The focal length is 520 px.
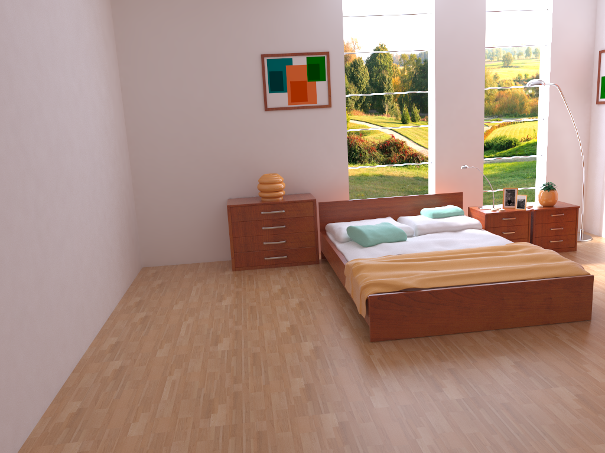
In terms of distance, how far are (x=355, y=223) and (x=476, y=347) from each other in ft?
6.44

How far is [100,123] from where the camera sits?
3999 millimetres

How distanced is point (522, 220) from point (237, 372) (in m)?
3.14

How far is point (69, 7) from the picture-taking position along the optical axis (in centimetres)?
346

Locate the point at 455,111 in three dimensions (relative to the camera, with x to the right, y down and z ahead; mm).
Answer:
(1524, -1143, 5210)

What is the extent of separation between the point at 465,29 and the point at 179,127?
290 centimetres

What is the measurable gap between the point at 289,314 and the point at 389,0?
16.4 ft

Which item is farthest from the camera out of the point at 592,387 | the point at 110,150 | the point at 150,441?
the point at 110,150

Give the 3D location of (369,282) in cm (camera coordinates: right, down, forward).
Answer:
(42, 35, 326)

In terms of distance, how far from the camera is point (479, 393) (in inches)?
99.6

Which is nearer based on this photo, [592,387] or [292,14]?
[592,387]

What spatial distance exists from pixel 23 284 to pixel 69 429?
27.8 inches

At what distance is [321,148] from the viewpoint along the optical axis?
16.8 ft

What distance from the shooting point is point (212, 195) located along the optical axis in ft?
16.7

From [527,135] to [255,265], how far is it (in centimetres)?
446

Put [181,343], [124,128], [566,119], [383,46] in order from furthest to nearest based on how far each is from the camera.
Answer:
[383,46], [566,119], [124,128], [181,343]

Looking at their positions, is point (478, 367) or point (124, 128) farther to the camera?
point (124, 128)

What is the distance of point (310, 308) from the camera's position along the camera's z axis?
3781mm

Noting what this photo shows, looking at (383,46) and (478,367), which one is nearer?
(478,367)

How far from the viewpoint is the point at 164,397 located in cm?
266

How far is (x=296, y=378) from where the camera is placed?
109 inches

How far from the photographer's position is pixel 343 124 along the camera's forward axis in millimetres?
5107

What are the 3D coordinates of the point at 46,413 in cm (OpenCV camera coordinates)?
(-126, 92, 257)
